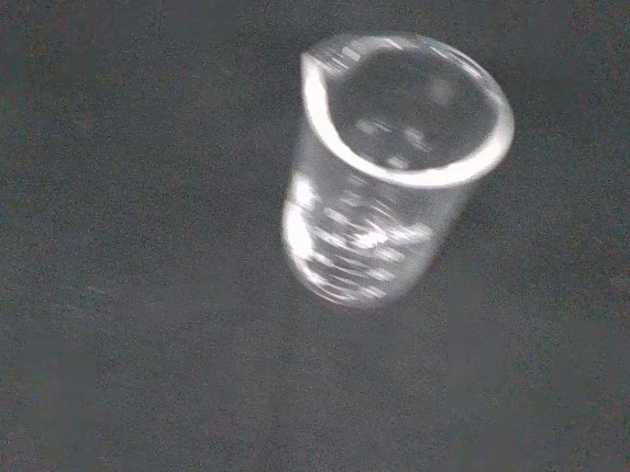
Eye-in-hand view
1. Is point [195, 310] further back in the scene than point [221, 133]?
no
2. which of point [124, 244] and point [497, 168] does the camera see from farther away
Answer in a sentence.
Between point [124, 244] and point [497, 168], the one lying at greater depth is point [497, 168].
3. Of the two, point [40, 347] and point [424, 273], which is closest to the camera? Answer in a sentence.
Looking at point [40, 347] and point [424, 273], what sits nearer the lens is point [40, 347].
